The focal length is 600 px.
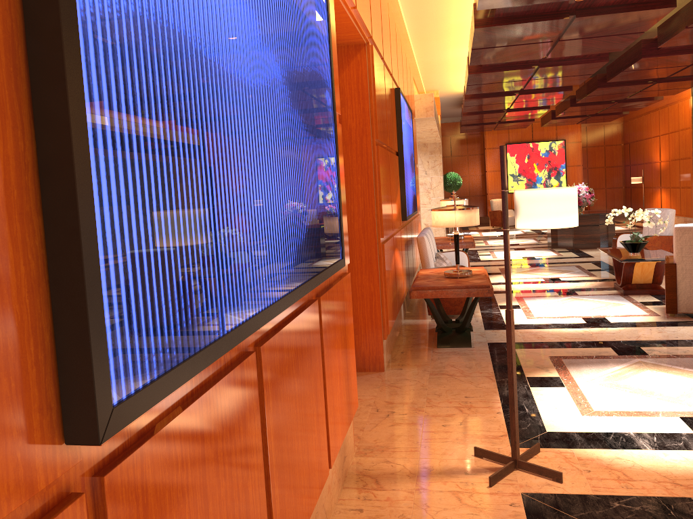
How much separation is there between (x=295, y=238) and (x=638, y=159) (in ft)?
70.3

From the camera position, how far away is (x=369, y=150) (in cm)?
477

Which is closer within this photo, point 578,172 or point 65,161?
point 65,161

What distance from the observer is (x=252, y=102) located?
63.3 inches

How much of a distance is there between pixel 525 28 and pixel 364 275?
4.06 meters

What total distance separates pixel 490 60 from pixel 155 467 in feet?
28.1

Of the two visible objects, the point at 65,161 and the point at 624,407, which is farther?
the point at 624,407

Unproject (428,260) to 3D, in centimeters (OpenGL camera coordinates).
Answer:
(92, -28, -680)

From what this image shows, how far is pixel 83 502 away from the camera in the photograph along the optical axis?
90 cm

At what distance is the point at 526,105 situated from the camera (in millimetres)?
14040

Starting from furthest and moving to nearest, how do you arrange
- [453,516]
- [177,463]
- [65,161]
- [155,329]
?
[453,516] → [177,463] → [155,329] → [65,161]

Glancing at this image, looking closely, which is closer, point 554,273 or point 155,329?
point 155,329

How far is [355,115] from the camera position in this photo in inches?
188

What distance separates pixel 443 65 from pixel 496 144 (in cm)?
828

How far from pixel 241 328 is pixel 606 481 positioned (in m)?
2.33

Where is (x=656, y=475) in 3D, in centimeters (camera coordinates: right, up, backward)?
(152, -118, -294)

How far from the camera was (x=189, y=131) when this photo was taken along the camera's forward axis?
47.7 inches

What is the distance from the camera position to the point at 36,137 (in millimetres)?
834

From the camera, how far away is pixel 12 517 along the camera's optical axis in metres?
0.79

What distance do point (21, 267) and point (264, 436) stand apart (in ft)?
3.70

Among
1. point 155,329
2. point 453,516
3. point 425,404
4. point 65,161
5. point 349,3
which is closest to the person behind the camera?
point 65,161

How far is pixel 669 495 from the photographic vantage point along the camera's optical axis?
2749 mm

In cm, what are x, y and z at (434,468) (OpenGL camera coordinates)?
(46, -122, -315)
